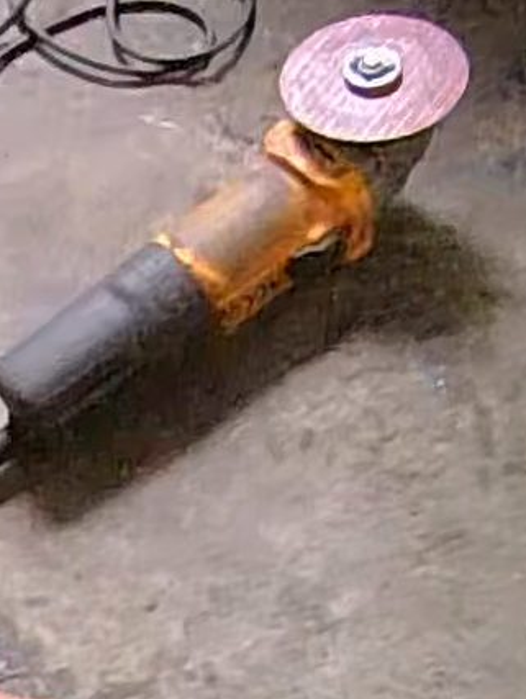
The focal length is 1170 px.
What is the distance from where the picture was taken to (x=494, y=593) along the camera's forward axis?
0.524m

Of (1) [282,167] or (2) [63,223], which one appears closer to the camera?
(1) [282,167]

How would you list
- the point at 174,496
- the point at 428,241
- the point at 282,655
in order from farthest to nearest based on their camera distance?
the point at 428,241, the point at 174,496, the point at 282,655

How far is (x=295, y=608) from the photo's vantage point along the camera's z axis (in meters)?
0.529

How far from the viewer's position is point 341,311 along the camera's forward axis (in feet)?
2.006

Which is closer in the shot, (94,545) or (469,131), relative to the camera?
(94,545)

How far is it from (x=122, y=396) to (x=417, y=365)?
0.486 feet

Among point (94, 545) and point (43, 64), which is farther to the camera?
point (43, 64)

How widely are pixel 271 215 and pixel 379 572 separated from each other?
0.595 feet

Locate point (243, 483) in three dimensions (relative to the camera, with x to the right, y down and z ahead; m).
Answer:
(-0.009, 0.064, 0.568)

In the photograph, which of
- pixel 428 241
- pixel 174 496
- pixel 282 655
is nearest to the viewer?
pixel 282 655

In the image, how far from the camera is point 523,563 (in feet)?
1.744

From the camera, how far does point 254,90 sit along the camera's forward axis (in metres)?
0.720

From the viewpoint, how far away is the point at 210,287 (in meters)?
0.570

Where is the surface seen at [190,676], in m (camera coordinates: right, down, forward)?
(-0.031, 0.141, 0.514)

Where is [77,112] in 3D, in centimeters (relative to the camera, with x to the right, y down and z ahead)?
(-11.6, -14.9, 73.1)

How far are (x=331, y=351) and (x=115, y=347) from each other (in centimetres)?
11.3

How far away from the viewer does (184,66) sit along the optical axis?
0.749 metres

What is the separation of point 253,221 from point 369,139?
71mm

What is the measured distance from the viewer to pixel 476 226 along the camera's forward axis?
652 mm

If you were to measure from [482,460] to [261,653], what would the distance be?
0.459 ft

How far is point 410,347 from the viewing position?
597 millimetres

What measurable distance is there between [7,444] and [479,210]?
0.956 ft
